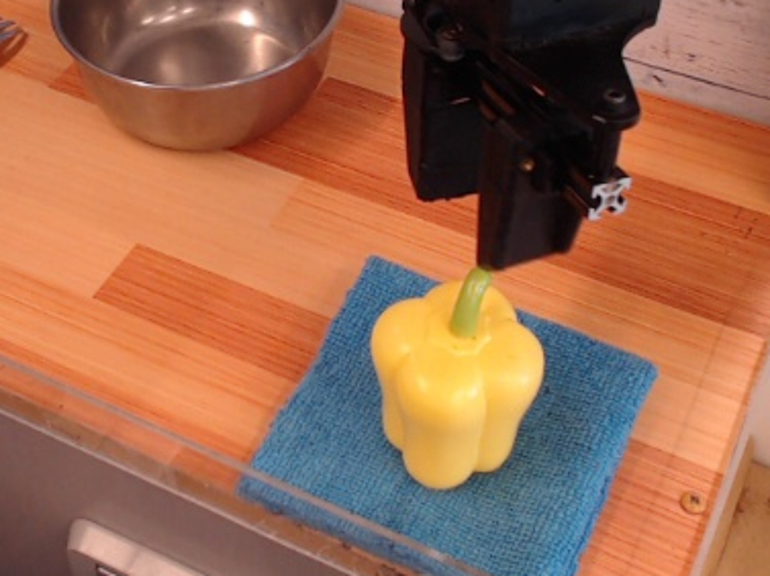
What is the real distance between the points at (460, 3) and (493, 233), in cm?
5.9
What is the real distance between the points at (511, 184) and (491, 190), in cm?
1.0
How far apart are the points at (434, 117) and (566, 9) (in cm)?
5.8
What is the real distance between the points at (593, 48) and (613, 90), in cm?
2.0
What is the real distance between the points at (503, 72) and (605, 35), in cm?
3.1
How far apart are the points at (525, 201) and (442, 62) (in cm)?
5.1
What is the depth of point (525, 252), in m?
0.33
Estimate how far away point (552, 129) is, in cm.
29.4
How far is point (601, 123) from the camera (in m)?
0.28
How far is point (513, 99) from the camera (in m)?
0.31
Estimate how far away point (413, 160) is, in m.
0.35
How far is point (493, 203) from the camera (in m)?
0.31
